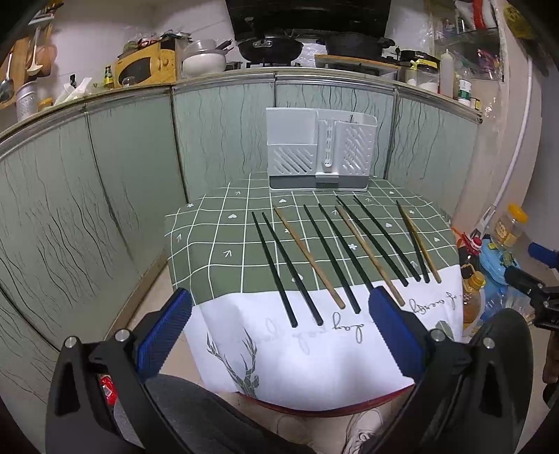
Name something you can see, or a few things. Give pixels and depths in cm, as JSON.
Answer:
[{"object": "tablecloth", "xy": [210, 251], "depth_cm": 31.3}]

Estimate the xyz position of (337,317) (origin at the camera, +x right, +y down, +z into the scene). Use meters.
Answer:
(0.067, 0.099, 0.226)

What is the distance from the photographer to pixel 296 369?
186 millimetres

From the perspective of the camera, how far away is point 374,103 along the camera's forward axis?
2.071 feet

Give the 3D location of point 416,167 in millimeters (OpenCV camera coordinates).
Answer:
(565, -263, 720)

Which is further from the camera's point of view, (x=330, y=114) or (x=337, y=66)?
(x=337, y=66)

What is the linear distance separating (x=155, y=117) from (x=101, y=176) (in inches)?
13.75

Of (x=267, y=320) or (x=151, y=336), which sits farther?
(x=267, y=320)

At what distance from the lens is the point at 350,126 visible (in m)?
0.394

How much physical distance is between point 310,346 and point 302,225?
21.7 cm

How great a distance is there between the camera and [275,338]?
211 millimetres

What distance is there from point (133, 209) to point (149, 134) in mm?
296

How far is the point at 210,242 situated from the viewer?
33.1cm

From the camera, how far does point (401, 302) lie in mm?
236

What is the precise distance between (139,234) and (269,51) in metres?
0.964

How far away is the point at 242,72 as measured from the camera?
638mm

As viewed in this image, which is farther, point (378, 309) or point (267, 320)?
point (267, 320)

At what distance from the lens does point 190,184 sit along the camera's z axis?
96.5 cm
